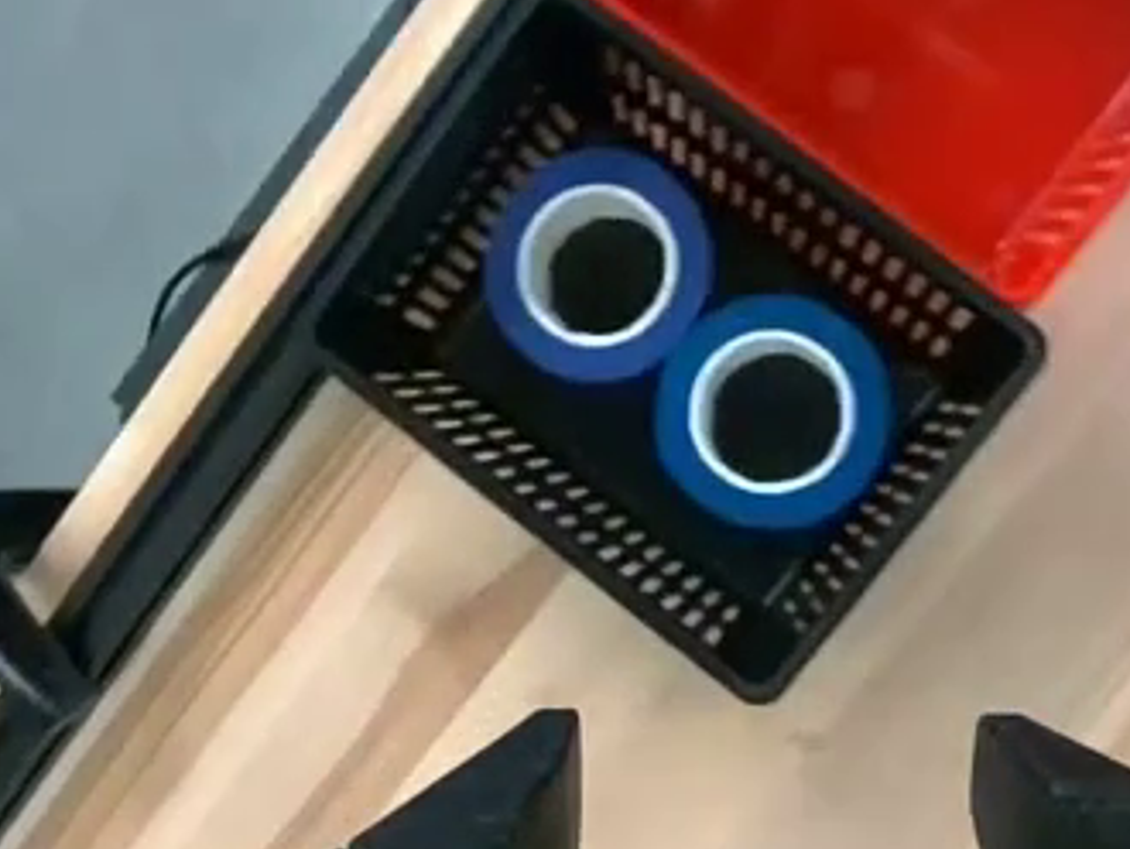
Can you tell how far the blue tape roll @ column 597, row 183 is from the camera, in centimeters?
29.6

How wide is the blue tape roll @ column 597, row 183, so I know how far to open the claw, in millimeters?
62

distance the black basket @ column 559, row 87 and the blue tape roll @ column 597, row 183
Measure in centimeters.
2.8

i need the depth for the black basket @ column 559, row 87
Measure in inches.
11.7

